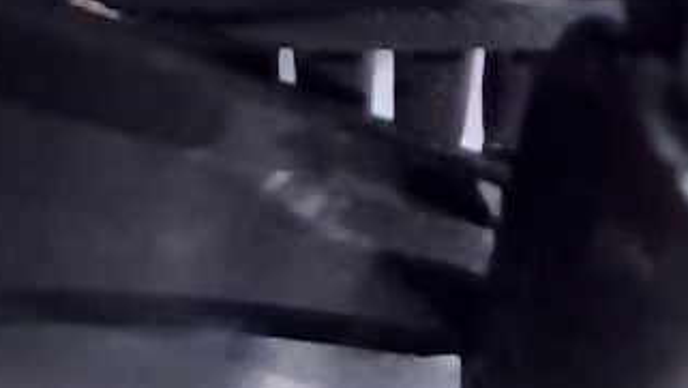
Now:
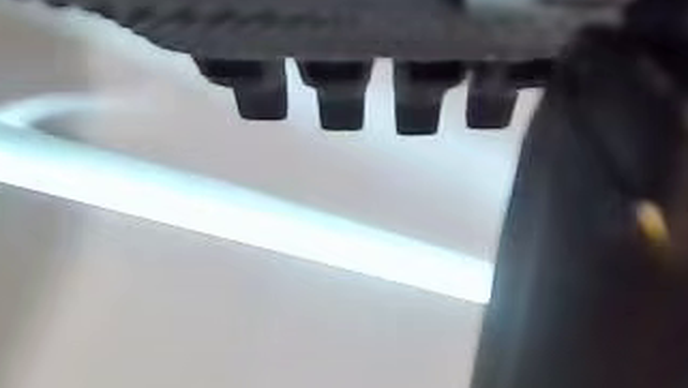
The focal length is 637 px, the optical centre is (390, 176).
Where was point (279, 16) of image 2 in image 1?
on the gripper
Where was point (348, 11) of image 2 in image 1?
on the gripper
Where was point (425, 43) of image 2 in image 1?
on the gripper
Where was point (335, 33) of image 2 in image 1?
on the gripper
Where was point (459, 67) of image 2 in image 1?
on the gripper
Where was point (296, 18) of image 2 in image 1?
on the gripper
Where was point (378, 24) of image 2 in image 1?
on the gripper
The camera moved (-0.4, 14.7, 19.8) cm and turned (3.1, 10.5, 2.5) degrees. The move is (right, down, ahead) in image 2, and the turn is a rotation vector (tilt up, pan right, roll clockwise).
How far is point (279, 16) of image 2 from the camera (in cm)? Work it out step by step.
Same point in image 1: it moves with the camera, so can't triangulate
Depth ≈ 6.8 cm
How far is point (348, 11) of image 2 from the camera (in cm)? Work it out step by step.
Same point in image 1: it moves with the camera, so can't triangulate
Depth ≈ 6.5 cm
